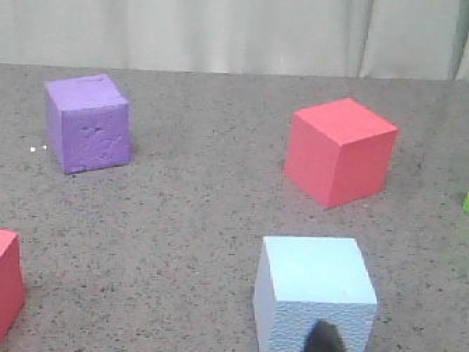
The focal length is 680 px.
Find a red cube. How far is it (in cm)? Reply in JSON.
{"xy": [340, 142], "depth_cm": 53.4}
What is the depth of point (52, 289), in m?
0.481
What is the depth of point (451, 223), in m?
0.560
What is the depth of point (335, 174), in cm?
54.7
